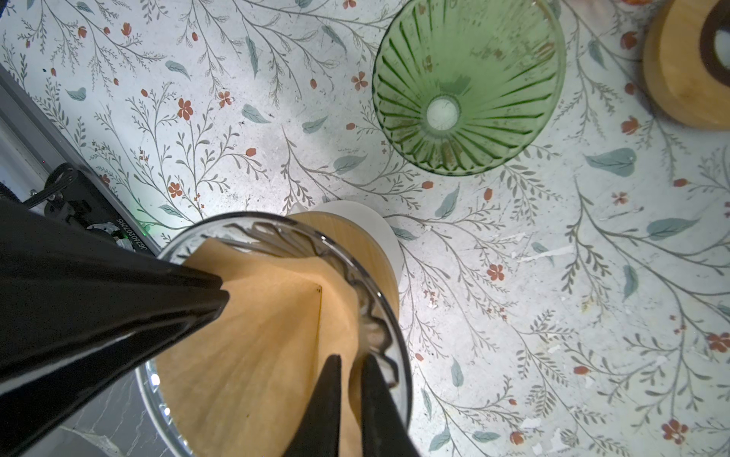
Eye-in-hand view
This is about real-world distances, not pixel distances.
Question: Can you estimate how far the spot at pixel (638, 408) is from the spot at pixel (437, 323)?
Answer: ~166 mm

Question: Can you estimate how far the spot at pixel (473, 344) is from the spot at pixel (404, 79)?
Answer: ~212 mm

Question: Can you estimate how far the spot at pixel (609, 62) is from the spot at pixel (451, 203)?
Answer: ~144 mm

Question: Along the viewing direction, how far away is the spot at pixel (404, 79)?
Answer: ~168 mm

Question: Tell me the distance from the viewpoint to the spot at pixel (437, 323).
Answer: ~233 mm

